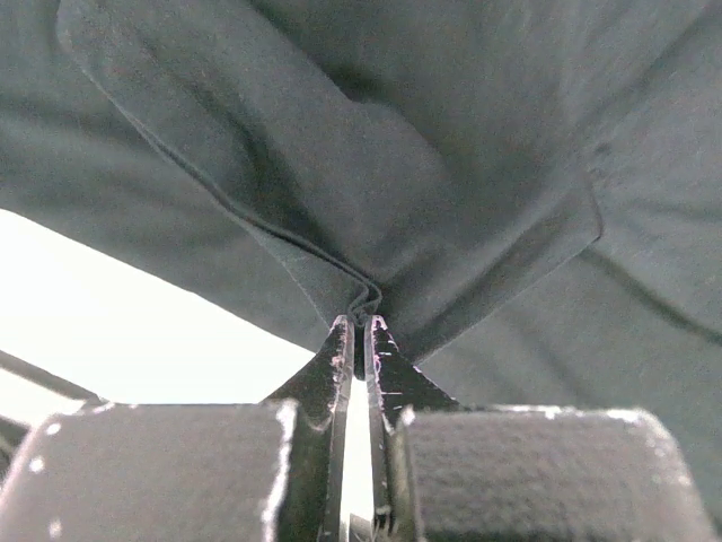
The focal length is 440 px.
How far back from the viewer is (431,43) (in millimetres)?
166

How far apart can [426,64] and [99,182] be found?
15.2 cm

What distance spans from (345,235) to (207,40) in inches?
3.66

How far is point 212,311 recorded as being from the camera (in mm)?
225

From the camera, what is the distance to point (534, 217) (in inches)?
7.48

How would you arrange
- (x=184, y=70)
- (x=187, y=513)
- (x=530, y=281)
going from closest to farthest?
(x=187, y=513) < (x=184, y=70) < (x=530, y=281)

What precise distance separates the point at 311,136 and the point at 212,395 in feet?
0.521

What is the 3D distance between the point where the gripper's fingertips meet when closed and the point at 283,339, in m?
0.090

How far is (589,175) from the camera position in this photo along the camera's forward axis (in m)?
0.187

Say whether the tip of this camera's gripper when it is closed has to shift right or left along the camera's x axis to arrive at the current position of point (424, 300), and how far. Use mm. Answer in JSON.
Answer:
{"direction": "right", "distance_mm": 31}

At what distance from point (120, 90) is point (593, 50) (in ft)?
0.606

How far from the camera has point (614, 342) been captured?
0.224 metres

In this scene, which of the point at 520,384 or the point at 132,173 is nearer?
the point at 132,173

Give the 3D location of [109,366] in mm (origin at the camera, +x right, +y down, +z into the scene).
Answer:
(-142, 49, 243)

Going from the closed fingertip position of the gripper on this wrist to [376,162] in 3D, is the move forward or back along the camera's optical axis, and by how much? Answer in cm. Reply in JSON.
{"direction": "forward", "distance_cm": 3.6}

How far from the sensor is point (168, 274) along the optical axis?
21.3cm

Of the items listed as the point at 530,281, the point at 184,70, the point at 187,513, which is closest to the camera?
the point at 187,513

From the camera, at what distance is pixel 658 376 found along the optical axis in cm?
23.1

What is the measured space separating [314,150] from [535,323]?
0.138 metres

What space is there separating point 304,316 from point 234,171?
0.079 meters

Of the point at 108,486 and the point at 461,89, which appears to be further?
the point at 461,89

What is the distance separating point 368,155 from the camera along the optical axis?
0.184m

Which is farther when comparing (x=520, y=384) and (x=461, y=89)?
(x=520, y=384)

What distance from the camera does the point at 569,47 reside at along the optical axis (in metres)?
0.165

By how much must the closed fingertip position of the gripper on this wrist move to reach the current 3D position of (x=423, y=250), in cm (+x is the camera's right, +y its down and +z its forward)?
(3.0, -3.0, 4.7)

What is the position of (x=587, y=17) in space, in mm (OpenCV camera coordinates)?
(85, -98, 160)

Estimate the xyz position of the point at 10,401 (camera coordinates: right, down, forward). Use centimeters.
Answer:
(-20.9, 7.3, 25.7)
